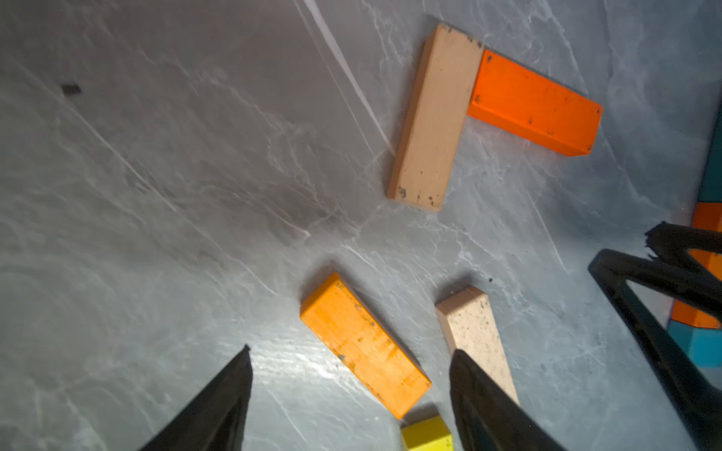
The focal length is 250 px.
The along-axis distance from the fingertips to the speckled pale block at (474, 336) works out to 4.5 cm.
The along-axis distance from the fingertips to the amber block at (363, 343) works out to 3.4 cm.
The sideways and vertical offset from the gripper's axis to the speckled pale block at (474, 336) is 7.3 cm to the right and 3.9 cm down.
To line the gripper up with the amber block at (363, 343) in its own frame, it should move 0.5 cm to the right and 3.1 cm down.
